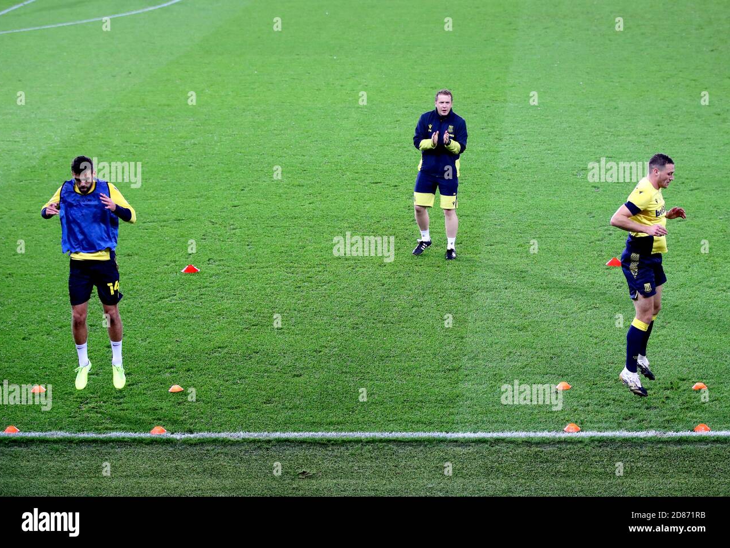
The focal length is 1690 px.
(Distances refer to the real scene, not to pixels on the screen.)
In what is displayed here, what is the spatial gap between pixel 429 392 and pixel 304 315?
3.57 metres

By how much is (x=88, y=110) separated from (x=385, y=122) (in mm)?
6329

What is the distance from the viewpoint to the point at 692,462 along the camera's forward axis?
1471 centimetres

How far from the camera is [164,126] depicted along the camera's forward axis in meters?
34.0

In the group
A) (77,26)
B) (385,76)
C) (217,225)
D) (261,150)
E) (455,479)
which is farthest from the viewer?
(77,26)

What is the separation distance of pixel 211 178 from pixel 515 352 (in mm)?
11684

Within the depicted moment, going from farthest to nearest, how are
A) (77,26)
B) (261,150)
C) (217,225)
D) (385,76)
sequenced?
(77,26), (385,76), (261,150), (217,225)

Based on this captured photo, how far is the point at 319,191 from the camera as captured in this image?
28.2 meters

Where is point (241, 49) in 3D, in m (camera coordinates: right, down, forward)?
(-3.14, -5.71, 43.22)

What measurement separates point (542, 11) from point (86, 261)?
32.9 meters

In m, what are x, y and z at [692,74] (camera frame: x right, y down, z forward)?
(7.52, -4.58, 38.91)

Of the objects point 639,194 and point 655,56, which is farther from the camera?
point 655,56

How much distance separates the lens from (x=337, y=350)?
18765 millimetres

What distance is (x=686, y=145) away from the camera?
31.5m

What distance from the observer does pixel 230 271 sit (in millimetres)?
22748

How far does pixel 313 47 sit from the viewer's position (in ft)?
142

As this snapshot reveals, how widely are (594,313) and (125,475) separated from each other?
7.44m

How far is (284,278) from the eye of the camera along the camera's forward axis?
22374 millimetres

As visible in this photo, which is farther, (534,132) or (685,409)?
(534,132)

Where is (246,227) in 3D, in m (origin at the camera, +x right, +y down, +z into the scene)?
(-1.79, -0.71, 25.59)

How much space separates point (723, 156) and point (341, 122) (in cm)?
814

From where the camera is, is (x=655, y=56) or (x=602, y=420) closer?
(x=602, y=420)

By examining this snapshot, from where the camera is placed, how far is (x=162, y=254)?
23.8 m
